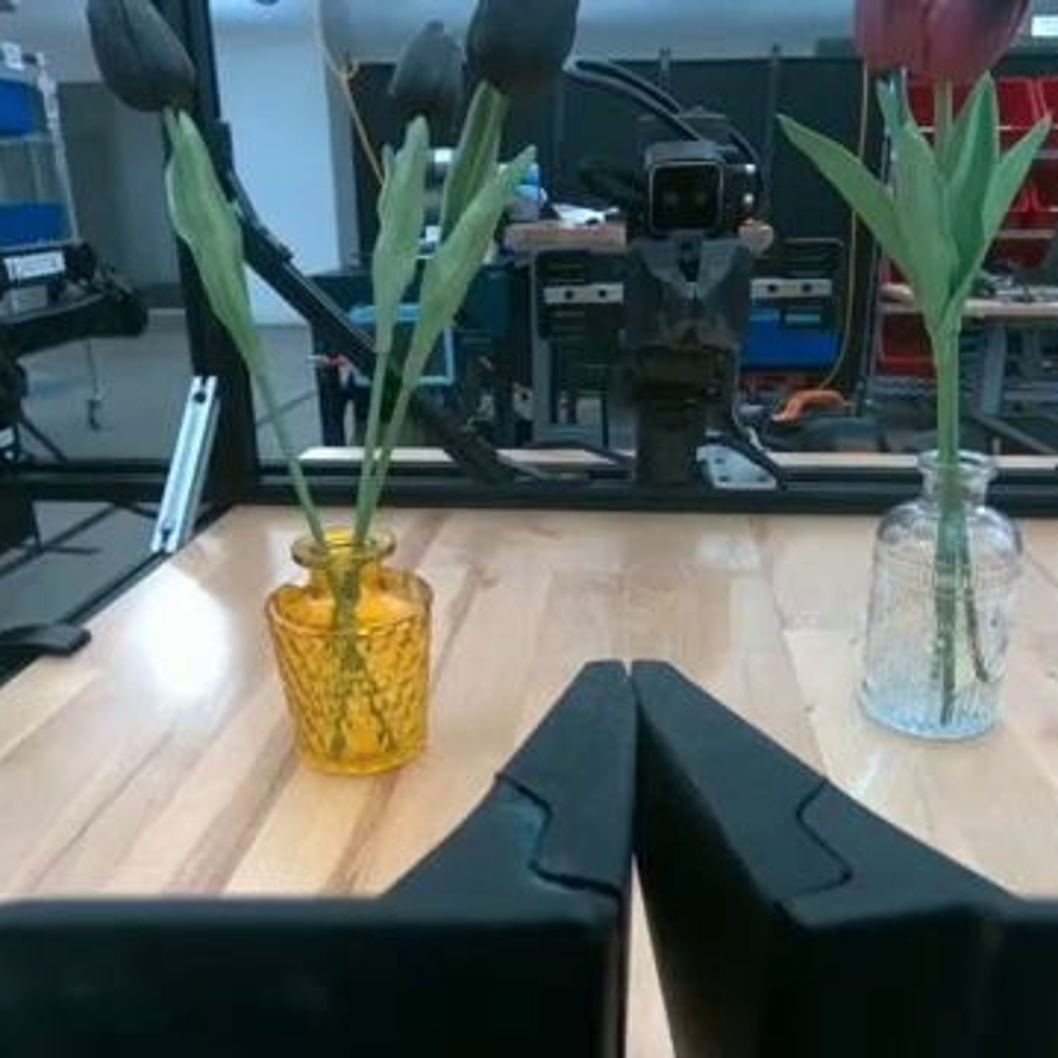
Query: Say the depth of the yellow vase. Tell me briefly.
Result: Maybe 40.2 cm.
Query: Say the depth of the dark maroon tulip at (x=944, y=54). Tell me briefly.
Result: Maybe 36.2 cm.
Query: is the yellow vase thinner than 10 cm across
(Y/N)
Result: Y.
Query: Measure the yellow vase for me, longest side. Tell me briefly.
Result: It's 10.5 cm long.
